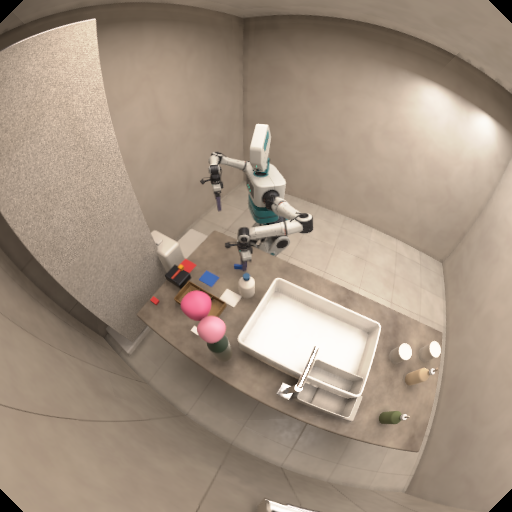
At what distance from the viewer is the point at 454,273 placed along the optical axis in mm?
1972

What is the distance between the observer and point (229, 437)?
1219 mm

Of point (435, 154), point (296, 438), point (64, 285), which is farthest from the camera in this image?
point (435, 154)

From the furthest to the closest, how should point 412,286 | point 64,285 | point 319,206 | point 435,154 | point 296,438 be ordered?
point 319,206 → point 412,286 → point 435,154 → point 296,438 → point 64,285

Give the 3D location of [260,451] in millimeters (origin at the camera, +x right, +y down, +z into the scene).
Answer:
(36, 1559, 1143)

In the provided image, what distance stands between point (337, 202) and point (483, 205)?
7.424ft

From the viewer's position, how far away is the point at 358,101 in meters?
1.746

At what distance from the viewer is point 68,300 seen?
1.193 metres

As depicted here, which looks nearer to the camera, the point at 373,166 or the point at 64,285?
the point at 64,285

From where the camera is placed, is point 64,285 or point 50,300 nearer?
point 64,285

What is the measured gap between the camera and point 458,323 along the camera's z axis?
152.6 centimetres

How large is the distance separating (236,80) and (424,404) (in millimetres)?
3679

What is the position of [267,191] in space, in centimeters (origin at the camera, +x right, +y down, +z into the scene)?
(7.0, -39.4, 123.1)

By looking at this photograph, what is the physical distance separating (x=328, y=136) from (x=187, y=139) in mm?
1740

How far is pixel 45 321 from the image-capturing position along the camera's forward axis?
0.685 metres

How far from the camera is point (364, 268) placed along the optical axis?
2338 mm

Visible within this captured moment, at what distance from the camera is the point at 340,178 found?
2604 mm

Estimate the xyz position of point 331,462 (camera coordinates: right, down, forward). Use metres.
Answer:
(0.626, 1.712, 1.033)

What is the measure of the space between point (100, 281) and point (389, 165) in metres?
3.163

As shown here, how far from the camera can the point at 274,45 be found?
64.22 inches

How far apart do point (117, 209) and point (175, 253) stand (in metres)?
0.625

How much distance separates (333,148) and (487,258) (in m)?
2.414
